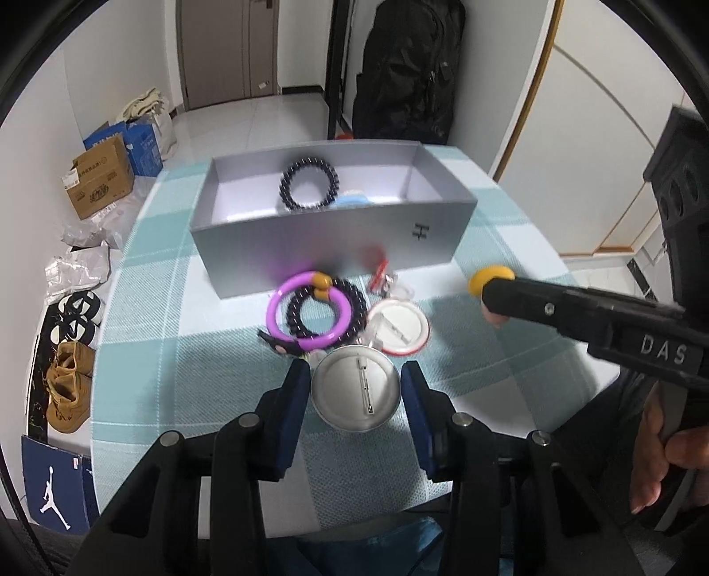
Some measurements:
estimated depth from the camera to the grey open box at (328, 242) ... 16 centimetres
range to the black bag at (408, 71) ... 35 centimetres
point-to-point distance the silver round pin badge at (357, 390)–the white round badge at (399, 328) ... 6 centimetres
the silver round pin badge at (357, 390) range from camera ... 12 centimetres
